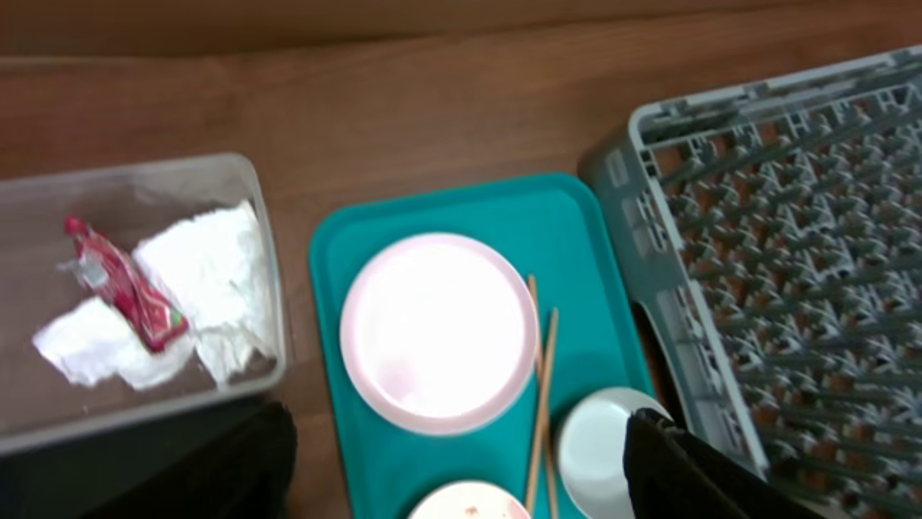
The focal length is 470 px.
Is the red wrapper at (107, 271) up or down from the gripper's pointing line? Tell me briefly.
Shift down.

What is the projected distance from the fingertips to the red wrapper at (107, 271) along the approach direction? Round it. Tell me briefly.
28 centimeters forward.

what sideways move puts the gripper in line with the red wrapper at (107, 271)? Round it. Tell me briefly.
It's 30 centimeters left.

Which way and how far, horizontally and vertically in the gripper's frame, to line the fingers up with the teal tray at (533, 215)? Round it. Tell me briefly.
It's 8 centimeters right and 10 centimeters down.

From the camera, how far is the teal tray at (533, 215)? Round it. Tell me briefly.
It's 50 centimeters away.

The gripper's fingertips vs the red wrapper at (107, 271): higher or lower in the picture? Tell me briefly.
The gripper's fingertips are lower in the picture.

